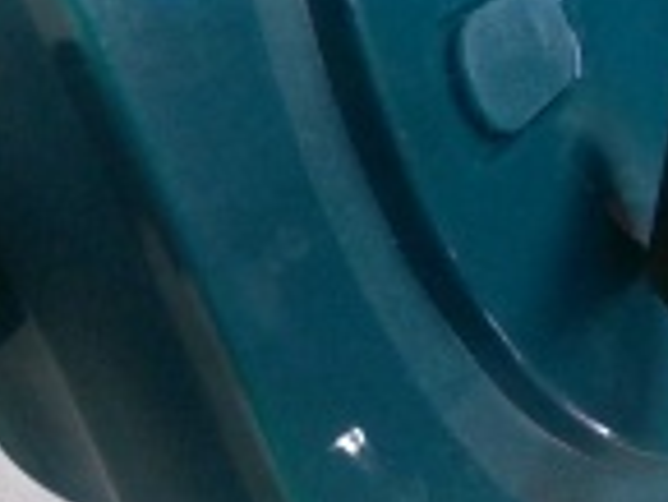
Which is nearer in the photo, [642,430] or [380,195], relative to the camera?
[380,195]

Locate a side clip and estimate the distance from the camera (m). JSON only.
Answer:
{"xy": [112, 214], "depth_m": 0.058}

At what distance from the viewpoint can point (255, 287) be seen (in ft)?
0.199

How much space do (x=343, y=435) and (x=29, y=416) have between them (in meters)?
0.033

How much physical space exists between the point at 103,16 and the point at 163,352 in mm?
20

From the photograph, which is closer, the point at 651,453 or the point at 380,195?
the point at 380,195

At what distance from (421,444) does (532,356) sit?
1.7 cm

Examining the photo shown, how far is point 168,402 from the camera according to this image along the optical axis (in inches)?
2.44

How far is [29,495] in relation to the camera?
0.130 m

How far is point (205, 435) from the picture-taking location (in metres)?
0.061

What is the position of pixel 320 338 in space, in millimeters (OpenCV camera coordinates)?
(-1, 5, 64)

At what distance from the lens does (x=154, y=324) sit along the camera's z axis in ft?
0.197

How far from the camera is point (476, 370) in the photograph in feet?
0.274

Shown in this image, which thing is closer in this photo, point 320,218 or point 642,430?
point 320,218

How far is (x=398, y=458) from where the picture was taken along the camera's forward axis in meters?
0.069

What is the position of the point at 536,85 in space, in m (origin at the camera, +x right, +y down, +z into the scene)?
(0.017, -0.014, 0.088)

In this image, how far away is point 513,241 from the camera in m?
0.083

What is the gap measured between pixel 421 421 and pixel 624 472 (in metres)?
0.032
